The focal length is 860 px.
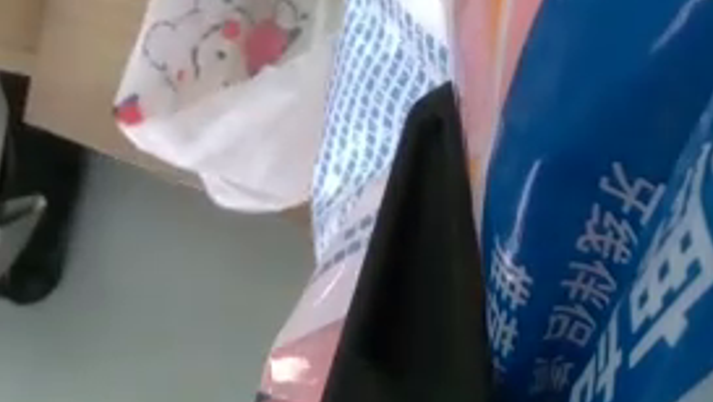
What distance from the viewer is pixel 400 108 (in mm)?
119

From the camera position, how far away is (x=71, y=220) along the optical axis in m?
2.142

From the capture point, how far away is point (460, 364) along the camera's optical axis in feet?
0.251

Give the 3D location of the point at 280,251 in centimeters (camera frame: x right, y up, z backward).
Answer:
(-13.9, -9.6, -165.2)

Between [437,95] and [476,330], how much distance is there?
3.3 centimetres

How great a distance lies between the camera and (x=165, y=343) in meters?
1.850

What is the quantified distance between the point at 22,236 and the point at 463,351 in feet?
6.935

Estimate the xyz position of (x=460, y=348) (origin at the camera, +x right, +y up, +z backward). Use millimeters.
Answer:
(10, -13, -78)

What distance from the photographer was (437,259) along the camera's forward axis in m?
0.085

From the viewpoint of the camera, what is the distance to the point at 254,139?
0.493 meters

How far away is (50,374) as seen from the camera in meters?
2.119

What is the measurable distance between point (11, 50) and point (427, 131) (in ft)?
2.772

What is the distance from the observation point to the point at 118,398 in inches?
75.91

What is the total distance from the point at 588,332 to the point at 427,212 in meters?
0.024

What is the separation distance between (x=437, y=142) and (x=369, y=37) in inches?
1.47

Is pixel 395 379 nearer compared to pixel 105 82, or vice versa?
pixel 395 379

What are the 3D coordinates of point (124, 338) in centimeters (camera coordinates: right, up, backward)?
(-50.7, -30.2, -195.0)

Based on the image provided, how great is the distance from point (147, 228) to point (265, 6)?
140.4 centimetres

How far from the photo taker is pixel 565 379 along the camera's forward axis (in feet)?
0.239
